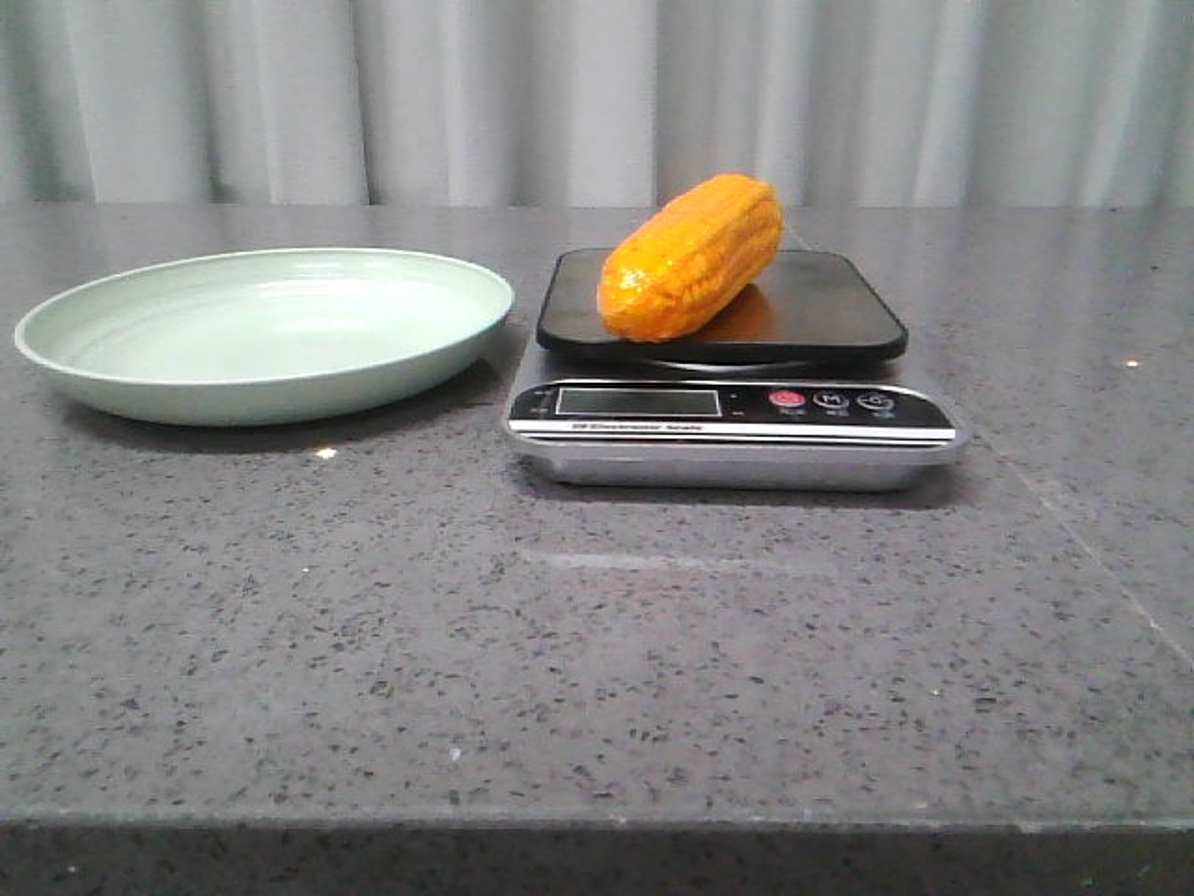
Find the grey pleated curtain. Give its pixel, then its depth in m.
(107, 105), 0.734 m
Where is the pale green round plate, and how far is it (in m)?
(153, 342), 0.425 m
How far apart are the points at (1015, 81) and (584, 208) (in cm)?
39.2
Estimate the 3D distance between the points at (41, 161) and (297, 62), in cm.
27.5
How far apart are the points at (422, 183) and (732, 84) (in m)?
0.280
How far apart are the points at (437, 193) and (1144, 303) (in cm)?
65.0
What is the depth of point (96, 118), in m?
0.739
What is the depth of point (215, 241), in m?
0.830
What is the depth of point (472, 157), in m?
0.750
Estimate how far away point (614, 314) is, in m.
0.295
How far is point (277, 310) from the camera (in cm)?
47.1
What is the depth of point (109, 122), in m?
0.739
